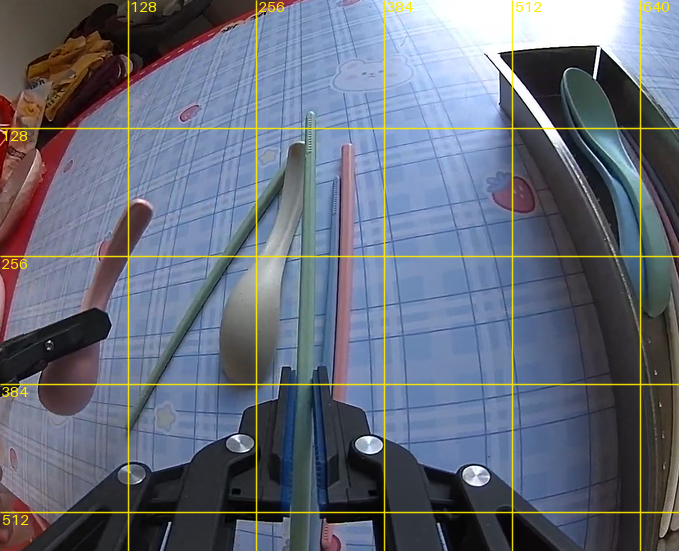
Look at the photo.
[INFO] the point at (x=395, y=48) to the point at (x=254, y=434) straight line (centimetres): 29.7
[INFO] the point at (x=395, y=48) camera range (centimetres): 25.0
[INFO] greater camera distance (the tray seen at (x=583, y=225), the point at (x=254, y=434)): tray seen at (x=583, y=225)
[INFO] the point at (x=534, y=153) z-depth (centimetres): 17.1
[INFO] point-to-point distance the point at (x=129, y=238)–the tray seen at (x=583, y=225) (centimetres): 22.6
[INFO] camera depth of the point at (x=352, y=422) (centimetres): 9.1
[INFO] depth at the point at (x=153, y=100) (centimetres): 36.1
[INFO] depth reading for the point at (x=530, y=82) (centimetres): 17.8
